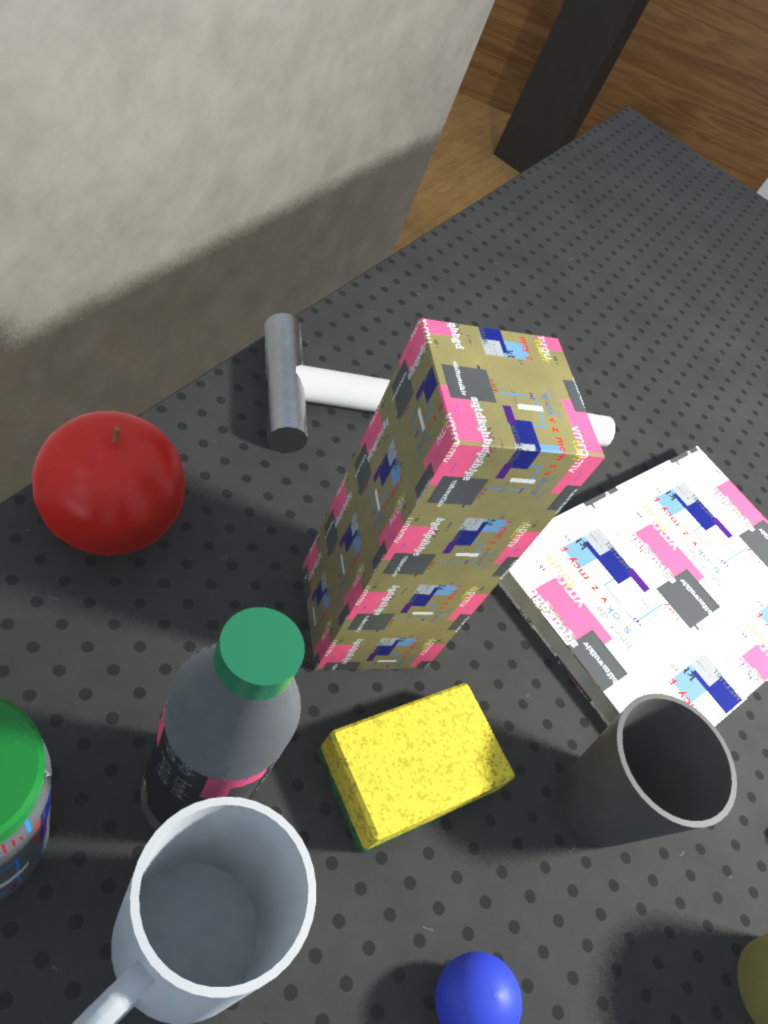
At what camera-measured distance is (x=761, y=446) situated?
2.442 feet

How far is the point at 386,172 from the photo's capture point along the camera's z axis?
1218 millimetres

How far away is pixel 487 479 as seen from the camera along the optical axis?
33.6cm

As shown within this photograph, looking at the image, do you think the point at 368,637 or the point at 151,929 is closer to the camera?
the point at 151,929

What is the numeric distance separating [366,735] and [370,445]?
0.496 ft

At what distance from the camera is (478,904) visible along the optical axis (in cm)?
42.3

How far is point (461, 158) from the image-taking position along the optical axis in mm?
2742

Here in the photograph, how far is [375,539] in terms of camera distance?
0.39m

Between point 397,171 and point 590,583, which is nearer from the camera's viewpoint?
point 590,583

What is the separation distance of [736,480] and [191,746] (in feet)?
1.83

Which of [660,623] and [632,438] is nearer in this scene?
[660,623]

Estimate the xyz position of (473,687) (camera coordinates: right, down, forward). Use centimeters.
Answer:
(5.4, 10.7, 49.7)

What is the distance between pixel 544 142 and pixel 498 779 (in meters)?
2.69

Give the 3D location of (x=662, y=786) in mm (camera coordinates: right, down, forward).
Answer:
(158, 156, 464)

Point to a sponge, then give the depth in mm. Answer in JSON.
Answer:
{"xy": [413, 765], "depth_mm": 424}

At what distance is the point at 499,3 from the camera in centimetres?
278.0

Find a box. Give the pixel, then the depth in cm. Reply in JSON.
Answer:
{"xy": [444, 493], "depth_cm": 34.0}

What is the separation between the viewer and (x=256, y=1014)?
363 mm

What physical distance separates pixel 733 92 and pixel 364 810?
323.0cm
